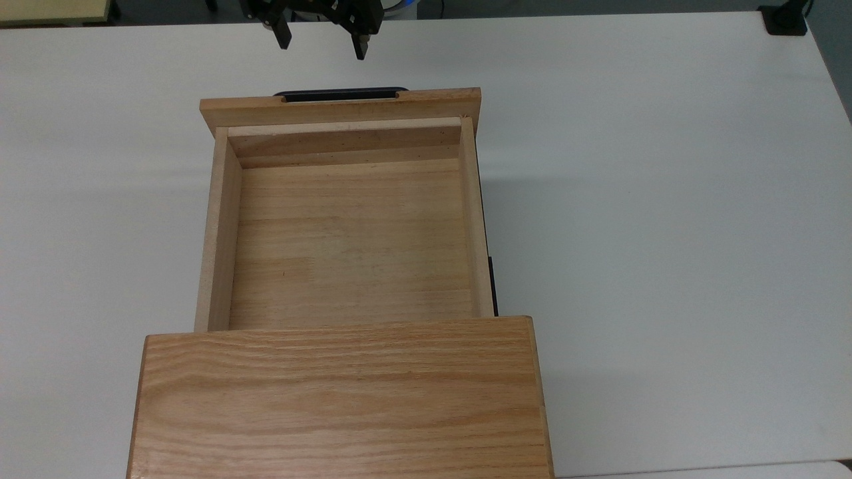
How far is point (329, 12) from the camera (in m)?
0.606
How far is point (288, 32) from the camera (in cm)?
68.5
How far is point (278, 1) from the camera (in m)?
0.605
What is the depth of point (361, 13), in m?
0.602
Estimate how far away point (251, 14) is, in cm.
64.1
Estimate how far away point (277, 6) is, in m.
0.614
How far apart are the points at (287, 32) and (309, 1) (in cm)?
10.0
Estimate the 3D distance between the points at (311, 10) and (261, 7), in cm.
6.8
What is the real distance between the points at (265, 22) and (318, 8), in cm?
7.9
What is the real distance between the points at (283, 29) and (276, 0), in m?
0.065
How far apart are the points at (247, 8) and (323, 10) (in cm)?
9.4
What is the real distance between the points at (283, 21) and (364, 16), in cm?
11.7
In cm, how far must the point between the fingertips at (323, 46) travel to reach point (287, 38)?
4.4
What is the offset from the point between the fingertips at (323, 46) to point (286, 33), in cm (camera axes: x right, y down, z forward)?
-4.3, -1.5, -0.1
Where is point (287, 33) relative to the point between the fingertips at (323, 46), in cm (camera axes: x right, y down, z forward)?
-4.2, -1.6, 0.1
